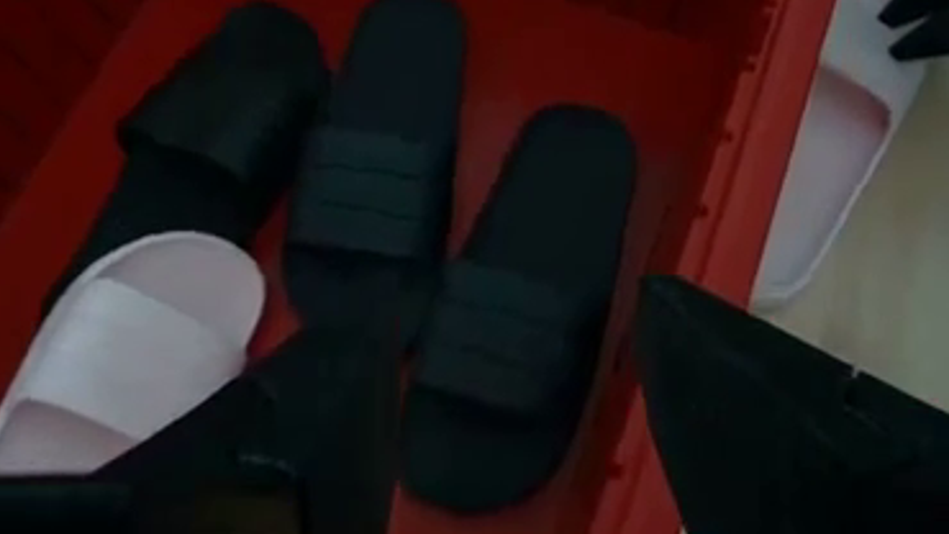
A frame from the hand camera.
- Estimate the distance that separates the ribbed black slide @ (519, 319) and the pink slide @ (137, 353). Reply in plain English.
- The segment joining the ribbed black slide @ (519, 319) and the pink slide @ (137, 353) has a length of 18.4 cm.
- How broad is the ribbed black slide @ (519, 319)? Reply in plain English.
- To fit around the ribbed black slide @ (519, 319), the fingers should spread 8.4 cm.
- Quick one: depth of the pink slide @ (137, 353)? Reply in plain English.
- The pink slide @ (137, 353) is at a depth of 38.8 cm.
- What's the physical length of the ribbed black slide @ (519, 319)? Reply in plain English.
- Along its longest axis, the ribbed black slide @ (519, 319) measures 22.9 cm.
